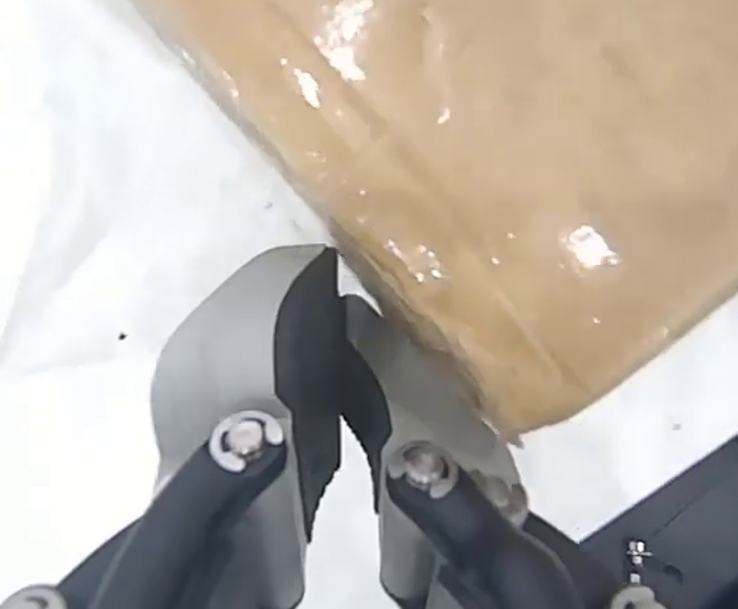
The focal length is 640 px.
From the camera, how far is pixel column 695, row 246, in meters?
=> 0.082 meters.
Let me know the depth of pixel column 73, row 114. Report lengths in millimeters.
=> Maybe 268 millimeters.
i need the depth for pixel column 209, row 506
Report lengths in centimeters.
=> Somewhere near 7.8 centimeters.
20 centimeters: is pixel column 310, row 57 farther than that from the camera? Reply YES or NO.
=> NO
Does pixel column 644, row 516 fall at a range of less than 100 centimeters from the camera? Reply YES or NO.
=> YES
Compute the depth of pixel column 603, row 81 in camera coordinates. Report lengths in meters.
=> About 0.082 meters.
